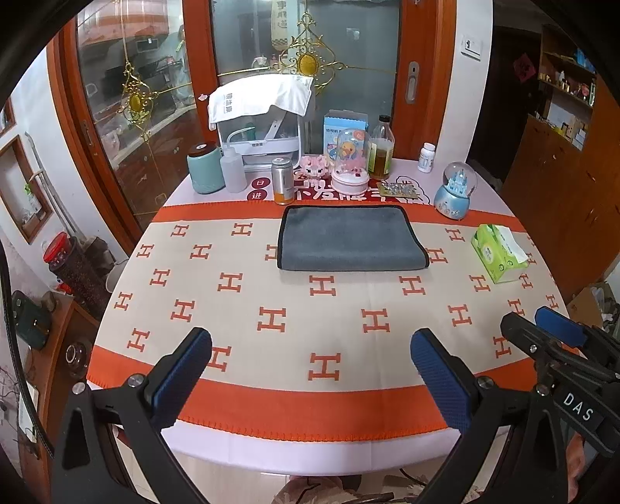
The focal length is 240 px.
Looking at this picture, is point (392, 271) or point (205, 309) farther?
point (392, 271)

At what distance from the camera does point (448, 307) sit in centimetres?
39.2

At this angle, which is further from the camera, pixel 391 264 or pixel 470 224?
pixel 470 224

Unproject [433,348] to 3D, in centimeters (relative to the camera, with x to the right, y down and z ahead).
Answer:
(5.4, 3.7, 9.0)

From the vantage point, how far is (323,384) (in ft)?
1.04

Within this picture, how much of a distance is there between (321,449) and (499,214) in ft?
2.65

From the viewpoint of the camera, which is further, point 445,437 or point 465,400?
point 445,437

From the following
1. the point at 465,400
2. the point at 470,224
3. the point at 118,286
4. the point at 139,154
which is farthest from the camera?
the point at 139,154

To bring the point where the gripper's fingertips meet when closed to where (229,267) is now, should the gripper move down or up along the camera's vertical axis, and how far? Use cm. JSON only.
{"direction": "up", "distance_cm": 2.6}

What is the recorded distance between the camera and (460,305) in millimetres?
393

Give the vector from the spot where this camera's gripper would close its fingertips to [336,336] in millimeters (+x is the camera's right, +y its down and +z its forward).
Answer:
(44, 83, 239)

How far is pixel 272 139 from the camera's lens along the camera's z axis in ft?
2.02

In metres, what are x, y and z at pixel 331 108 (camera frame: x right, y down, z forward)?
(0.081, -0.535, 0.703)

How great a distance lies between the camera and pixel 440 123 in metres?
0.66

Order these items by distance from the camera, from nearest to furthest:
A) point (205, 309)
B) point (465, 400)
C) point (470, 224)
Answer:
point (465, 400)
point (205, 309)
point (470, 224)

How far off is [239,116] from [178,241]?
366 millimetres

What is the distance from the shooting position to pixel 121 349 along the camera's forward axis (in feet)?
1.10

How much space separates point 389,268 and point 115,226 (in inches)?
55.88

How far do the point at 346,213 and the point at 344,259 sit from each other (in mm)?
153

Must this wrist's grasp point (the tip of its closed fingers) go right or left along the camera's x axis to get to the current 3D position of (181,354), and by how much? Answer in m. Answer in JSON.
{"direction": "left", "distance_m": 0.053}

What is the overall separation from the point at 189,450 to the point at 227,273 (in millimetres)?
336

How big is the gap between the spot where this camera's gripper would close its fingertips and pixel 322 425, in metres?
0.24

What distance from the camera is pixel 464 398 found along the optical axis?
61mm

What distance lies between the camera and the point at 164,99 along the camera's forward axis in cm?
63.6

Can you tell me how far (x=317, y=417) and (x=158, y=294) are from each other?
0.38m

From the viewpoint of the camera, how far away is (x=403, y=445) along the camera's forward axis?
247 mm

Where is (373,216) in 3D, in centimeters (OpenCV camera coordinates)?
(15.2, -10.9, 53.9)
